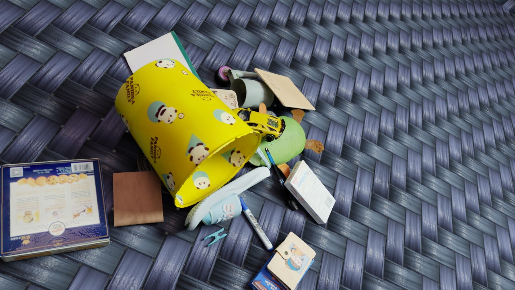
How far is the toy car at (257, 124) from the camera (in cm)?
92.7
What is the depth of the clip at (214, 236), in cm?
83.8
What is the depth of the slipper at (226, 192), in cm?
84.4
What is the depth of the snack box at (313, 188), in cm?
96.9
